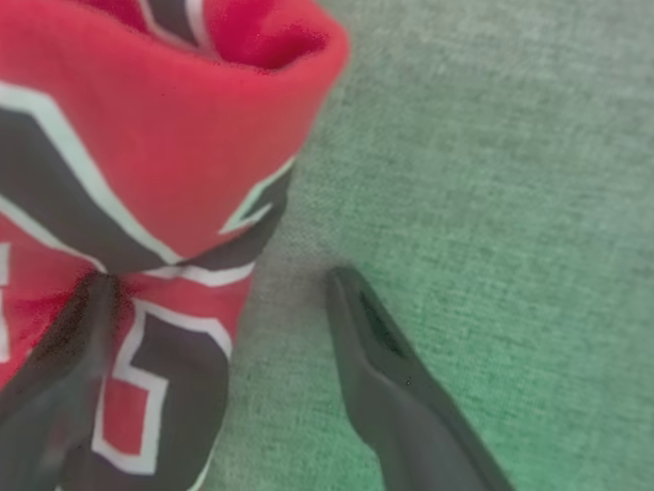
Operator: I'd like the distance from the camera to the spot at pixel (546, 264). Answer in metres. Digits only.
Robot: 0.098
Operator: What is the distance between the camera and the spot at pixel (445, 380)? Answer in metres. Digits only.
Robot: 0.102
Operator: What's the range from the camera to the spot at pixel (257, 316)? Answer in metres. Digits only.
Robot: 0.097
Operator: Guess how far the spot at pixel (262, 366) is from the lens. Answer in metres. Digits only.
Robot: 0.100
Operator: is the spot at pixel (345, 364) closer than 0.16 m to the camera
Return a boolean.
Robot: true
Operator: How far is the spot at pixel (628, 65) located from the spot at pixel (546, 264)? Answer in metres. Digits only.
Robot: 0.034
